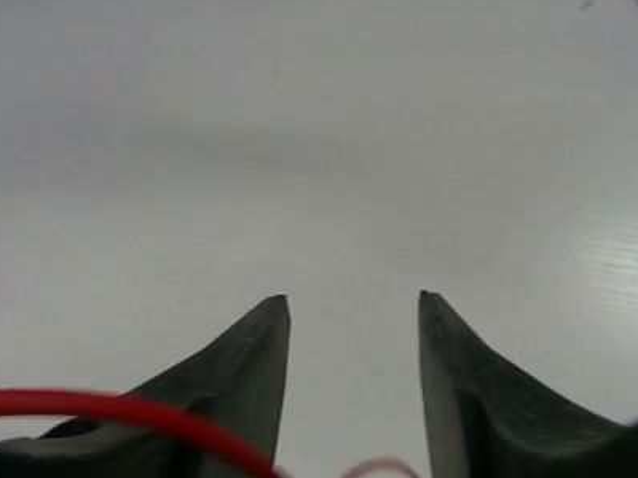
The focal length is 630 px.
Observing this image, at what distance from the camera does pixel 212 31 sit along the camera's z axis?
1.596 ft

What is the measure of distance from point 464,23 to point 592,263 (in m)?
0.179

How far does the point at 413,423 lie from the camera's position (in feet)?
1.146

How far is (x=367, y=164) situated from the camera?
1.323ft

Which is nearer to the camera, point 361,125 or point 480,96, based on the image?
point 480,96

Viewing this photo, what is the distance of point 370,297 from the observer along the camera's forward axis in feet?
1.244

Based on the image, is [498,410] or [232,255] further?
[232,255]

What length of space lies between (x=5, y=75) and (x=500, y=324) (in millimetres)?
470

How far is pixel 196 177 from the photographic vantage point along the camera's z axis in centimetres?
45.3

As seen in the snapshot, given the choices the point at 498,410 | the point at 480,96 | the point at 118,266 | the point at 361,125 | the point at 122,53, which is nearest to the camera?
the point at 498,410

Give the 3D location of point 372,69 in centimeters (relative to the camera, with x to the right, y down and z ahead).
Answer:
(3.6, -11.5, 42.2)

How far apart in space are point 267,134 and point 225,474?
36.8 cm

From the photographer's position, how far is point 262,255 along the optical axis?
41.6 cm

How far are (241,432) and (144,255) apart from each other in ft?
1.224

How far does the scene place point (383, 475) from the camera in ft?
1.143

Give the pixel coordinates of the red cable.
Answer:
(101,410)

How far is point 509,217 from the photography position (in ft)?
1.176

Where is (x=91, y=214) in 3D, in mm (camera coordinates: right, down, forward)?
(-167, -19, 482)
